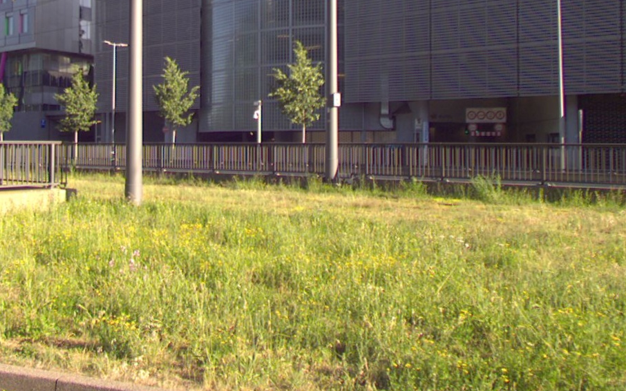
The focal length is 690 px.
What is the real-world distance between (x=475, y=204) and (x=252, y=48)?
128 feet

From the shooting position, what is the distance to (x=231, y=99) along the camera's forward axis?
54400 millimetres

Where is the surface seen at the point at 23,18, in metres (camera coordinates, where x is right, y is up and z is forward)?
(-31.41, 18.61, 69.78)

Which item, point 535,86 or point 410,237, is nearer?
point 410,237

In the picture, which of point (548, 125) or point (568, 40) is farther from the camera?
point (548, 125)

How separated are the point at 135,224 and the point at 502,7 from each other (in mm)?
38637

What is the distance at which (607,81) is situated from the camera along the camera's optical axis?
4212 centimetres

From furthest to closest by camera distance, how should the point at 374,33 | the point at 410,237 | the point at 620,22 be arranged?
the point at 374,33, the point at 620,22, the point at 410,237

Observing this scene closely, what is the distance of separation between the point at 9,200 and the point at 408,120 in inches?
1590

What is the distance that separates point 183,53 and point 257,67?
36.7ft

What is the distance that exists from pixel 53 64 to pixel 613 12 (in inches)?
2178

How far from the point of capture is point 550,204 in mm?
16941

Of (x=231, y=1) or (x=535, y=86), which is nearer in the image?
(x=535, y=86)

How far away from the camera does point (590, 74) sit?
42.5 metres

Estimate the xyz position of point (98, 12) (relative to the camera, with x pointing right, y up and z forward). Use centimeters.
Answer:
(-2047, 1699, 6283)

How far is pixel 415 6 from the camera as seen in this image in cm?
4838

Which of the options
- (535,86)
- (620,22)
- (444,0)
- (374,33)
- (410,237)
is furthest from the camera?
(374,33)

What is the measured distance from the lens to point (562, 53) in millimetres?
43300

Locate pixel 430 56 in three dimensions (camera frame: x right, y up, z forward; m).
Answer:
(7.50, 8.94, 46.95)

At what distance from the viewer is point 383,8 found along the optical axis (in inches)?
2009

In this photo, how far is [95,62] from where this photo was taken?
2497 inches

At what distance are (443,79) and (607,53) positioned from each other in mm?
9159

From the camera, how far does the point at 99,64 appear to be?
63.1 meters
